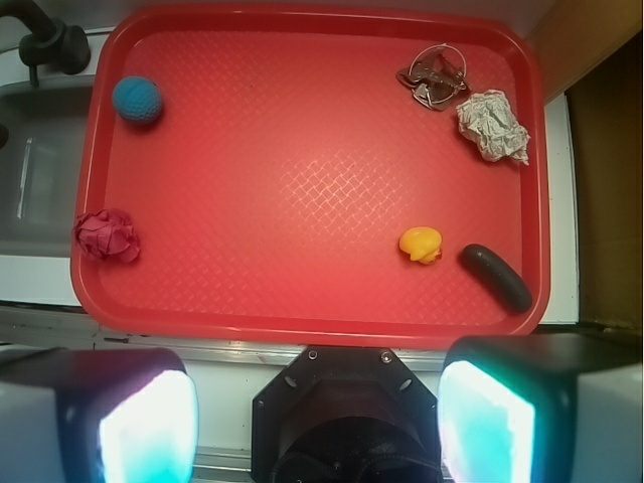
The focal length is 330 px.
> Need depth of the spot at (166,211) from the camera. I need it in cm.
29
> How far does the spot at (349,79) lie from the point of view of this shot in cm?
30
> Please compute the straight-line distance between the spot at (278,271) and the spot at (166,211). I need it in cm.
11
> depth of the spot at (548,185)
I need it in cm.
29
